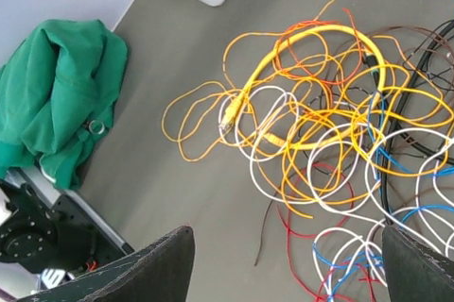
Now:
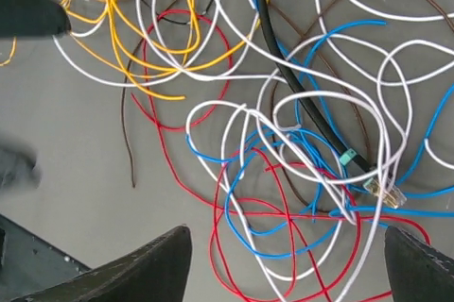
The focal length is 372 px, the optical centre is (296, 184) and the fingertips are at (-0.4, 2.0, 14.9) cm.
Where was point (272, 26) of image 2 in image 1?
[385, 192]
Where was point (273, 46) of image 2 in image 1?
[385, 204]
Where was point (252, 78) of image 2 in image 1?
[365, 220]
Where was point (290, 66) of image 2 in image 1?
[393, 220]
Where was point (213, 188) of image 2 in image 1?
[316, 282]
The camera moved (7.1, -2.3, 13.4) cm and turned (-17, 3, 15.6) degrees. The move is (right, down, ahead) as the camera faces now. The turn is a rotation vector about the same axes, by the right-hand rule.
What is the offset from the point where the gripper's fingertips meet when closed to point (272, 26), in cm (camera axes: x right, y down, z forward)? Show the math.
Match in image 1: (385, 192)
Lens distortion: small
With the camera's turn undone = (385, 192) rotated by (17, -3, -15.6) degrees = (352, 58)
Shift in x = 352 - 272 = 80 px
Pixels from centre = 352 - 296 = 56 px
Depth = (focal length * move right - pixels from centre * move ahead) / shift = (372 * 7.1 - 56 * 13.4) / 80 = (2641.2 - 750.4) / 80 = 1890.8 / 80 = 23.6 cm
Right of the camera = (x - centre x) * depth / focal length = (272 - 296) * 23.6 / 372 = -1.5 cm
Down from the camera = (y - centre y) * depth / focal length = (26 - 184) * 23.6 / 372 = -10.0 cm
From the fingertips = (right, down, depth) - fingertips = (-1.5, -10.0, 23.6) - (-0.4, 2.0, 14.9) = (-1.1, -12.0, 8.7) cm
Between the fingers? no
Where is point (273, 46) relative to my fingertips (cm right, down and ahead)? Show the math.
Match in image 1: (385, 204)
Lens distortion: small
With the camera's turn undone = (385, 204) rotated by (17, -3, -15.6) degrees = (355, 70)
Shift in x = 355 - 273 = 82 px
Pixels from centre = 355 - 296 = 59 px
Depth = (focal length * move right - pixels from centre * move ahead) / shift = (372 * 7.1 - 59 * 13.4) / 82 = (2641.2 - 790.6) / 82 = 1850.6 / 82 = 22.6 cm
Right of the camera = (x - centre x) * depth / focal length = (273 - 296) * 22.6 / 372 = -1.4 cm
Down from the camera = (y - centre y) * depth / focal length = (46 - 184) * 22.6 / 372 = -8.4 cm
From the fingertips = (right, down, depth) - fingertips = (-1.4, -8.4, 22.6) - (-0.4, 2.0, 14.9) = (-1.0, -10.4, 7.7) cm
Between the fingers? no
